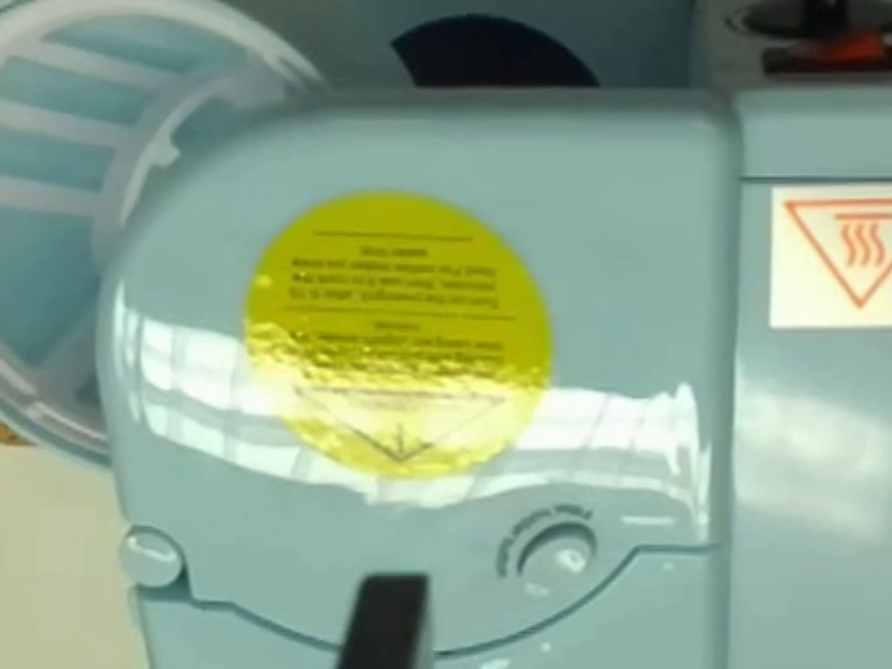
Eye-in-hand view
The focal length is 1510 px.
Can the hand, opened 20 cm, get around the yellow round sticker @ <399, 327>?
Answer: yep
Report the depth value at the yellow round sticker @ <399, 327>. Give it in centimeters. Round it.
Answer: approximately 31 cm
